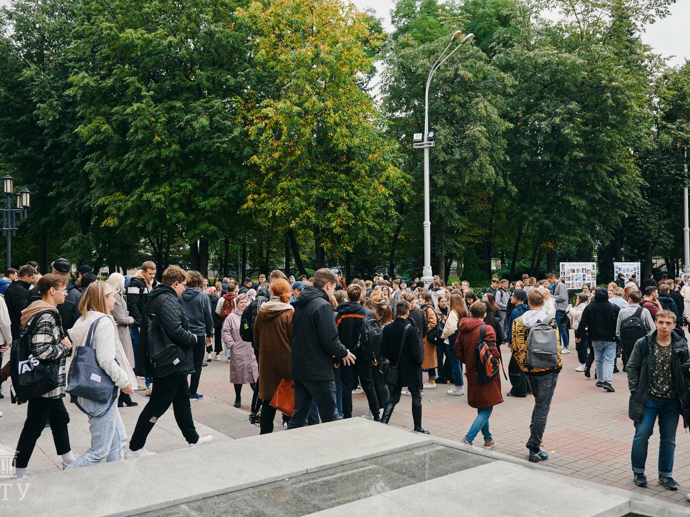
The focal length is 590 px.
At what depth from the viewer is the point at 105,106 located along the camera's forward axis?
1015 inches

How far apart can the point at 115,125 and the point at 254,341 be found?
21.3m

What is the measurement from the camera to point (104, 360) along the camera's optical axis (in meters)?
4.92

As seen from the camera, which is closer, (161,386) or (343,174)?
(161,386)

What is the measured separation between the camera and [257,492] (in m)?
3.99

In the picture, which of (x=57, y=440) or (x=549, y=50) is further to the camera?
(x=549, y=50)

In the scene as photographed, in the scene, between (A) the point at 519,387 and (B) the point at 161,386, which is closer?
(B) the point at 161,386

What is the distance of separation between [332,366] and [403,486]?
2226 millimetres

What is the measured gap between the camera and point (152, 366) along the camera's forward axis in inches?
229

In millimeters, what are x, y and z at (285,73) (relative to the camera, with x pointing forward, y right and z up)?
(25113, -2525, 7857)

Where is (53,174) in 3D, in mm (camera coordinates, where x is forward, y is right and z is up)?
(32262, -15976, 4632)

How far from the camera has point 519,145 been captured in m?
30.3

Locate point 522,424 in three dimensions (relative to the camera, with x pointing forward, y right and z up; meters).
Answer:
(8.51, 2.53, -2.37)

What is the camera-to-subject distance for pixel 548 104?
29.0 meters

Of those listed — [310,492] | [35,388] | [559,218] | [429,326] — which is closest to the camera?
[310,492]

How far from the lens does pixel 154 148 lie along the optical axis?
24.8m

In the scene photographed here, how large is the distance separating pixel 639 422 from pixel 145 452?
5000 mm

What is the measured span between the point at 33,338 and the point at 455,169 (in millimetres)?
24428

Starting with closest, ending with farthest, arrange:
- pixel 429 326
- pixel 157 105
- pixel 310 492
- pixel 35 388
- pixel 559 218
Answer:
1. pixel 310 492
2. pixel 35 388
3. pixel 429 326
4. pixel 157 105
5. pixel 559 218

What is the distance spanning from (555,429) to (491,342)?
208 cm

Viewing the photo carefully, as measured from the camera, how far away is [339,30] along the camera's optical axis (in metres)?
25.9

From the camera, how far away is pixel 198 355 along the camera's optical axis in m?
8.45

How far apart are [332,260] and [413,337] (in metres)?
26.6
